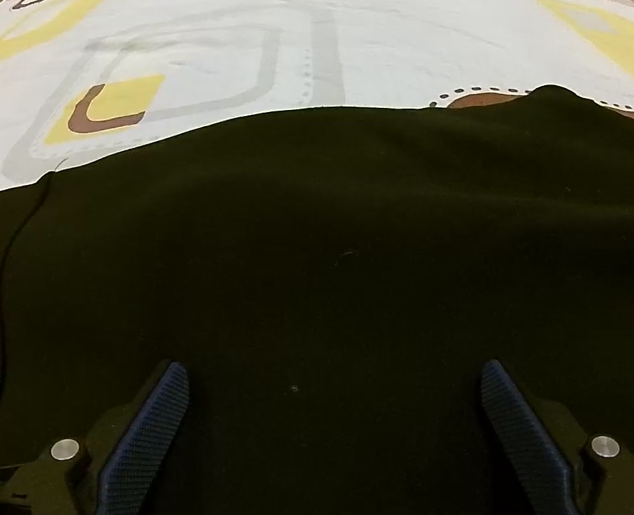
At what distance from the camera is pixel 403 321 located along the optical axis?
0.130 metres

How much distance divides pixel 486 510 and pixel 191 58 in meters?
0.324

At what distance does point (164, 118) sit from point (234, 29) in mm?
133

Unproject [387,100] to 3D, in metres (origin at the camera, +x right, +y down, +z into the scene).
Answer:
(0.041, -0.092, 0.226)

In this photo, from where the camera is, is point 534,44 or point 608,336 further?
point 534,44

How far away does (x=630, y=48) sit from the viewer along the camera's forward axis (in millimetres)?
303

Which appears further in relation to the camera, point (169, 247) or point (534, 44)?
point (534, 44)

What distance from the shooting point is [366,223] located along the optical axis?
0.144 metres

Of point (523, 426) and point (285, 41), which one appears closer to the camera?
point (523, 426)

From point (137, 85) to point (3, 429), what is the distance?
24.5 cm

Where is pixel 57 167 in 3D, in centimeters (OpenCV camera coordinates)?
(-16.2, -5.5, 21.4)

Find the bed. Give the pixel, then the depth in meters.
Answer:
(332, 26), 0.297 meters

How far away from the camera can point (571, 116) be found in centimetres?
19.3

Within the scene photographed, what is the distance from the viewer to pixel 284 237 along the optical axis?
142 millimetres

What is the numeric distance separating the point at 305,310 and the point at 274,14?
30.3 centimetres

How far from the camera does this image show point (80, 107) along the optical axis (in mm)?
256

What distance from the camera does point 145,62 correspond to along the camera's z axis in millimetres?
286

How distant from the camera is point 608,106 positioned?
0.228 metres
